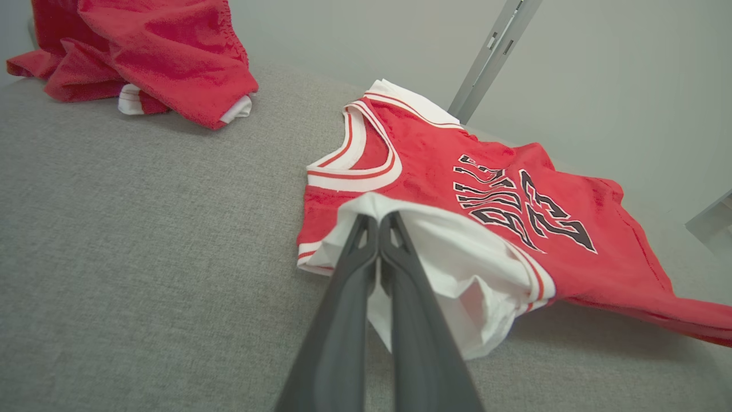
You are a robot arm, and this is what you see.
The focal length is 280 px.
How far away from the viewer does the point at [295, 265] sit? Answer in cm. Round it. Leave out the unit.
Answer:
18
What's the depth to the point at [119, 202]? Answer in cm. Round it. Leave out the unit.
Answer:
17
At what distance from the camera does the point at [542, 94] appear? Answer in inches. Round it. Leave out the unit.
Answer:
29
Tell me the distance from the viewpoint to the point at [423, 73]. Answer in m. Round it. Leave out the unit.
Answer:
0.71
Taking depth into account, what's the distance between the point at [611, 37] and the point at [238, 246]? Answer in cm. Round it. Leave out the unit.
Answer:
93
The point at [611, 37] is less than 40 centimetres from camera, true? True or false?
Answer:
false
